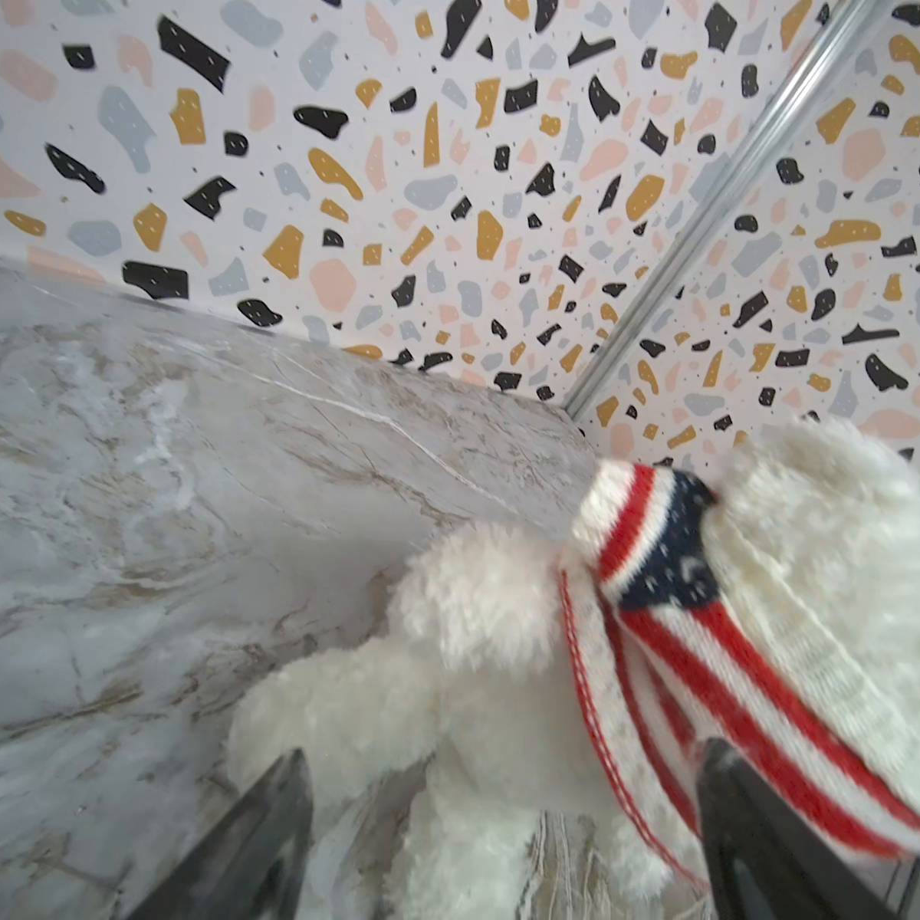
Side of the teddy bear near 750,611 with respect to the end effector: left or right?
Right.

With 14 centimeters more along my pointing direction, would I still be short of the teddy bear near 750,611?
No.

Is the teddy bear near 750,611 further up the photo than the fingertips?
Yes.

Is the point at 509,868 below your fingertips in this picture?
Yes.

